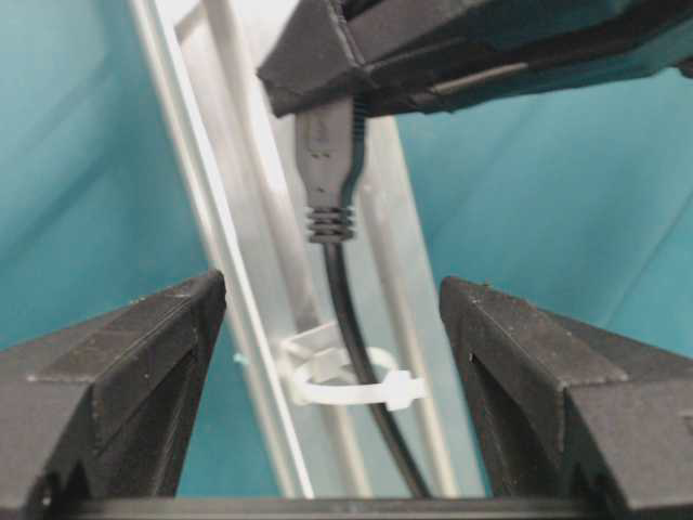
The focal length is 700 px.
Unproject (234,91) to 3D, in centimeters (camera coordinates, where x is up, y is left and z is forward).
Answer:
(5.2, 3.2, 20.6)

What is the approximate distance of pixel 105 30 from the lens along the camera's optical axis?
7.88 inches

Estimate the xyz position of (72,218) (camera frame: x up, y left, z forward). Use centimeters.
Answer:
(1.5, 7.7, 20.0)

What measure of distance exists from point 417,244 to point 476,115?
2.40 inches

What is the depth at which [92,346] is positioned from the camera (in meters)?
0.098

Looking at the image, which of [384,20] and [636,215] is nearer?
[384,20]

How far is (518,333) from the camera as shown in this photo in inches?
4.24

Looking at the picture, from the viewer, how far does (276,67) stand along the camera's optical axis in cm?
14.8

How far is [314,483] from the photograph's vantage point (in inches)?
8.29

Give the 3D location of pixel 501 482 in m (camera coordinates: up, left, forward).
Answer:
(-0.038, -0.028, 0.124)

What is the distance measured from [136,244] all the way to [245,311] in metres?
0.038

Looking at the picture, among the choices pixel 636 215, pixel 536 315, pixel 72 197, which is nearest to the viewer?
pixel 536 315

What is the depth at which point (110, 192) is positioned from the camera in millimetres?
205

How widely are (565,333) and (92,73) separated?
0.155 m

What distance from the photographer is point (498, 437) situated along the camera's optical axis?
0.124 metres

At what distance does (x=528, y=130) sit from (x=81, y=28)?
165 millimetres

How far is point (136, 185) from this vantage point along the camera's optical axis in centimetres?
20.8

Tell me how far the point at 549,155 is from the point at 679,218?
0.271ft

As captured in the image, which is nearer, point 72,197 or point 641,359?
point 641,359

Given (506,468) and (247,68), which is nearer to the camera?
(506,468)

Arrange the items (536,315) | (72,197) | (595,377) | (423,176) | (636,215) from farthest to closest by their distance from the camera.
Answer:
(636,215) → (423,176) → (72,197) → (536,315) → (595,377)

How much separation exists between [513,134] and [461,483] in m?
0.132

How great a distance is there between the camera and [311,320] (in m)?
0.218
